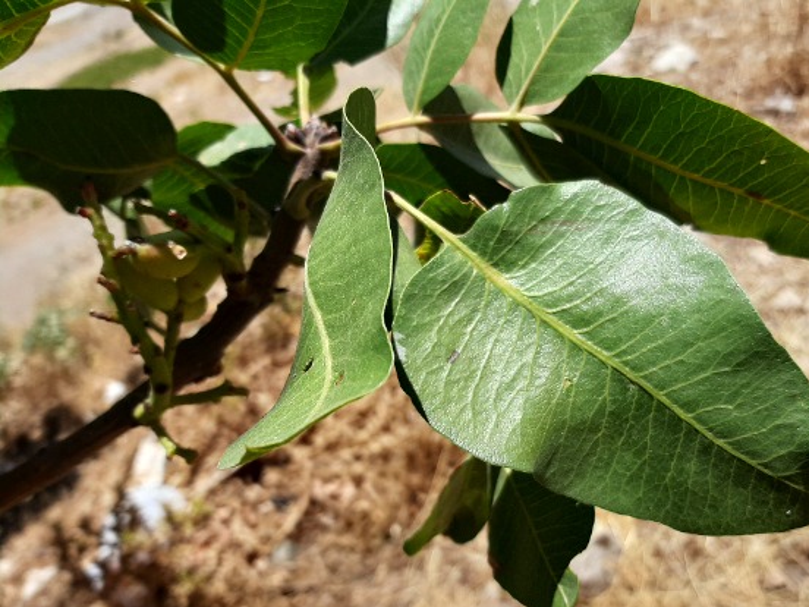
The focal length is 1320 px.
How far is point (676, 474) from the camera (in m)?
0.284
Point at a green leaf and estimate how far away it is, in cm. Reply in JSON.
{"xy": [614, 367], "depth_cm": 28.4}
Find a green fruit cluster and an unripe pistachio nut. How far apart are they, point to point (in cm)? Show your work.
Green fruit cluster: pixel (169, 274), depth ≈ 34.5 cm
Unripe pistachio nut: pixel (164, 258), depth ≈ 34.2 cm
Gap across the image ≈ 0.4 cm
Depth gap = 34.5 - 34.2 = 0.3 cm
Distance = sqrt(gap across the image^2 + depth gap^2) = sqrt(0.4^2 + 0.3^2) = 0.5 cm
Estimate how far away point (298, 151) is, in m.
0.362
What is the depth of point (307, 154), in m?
0.360
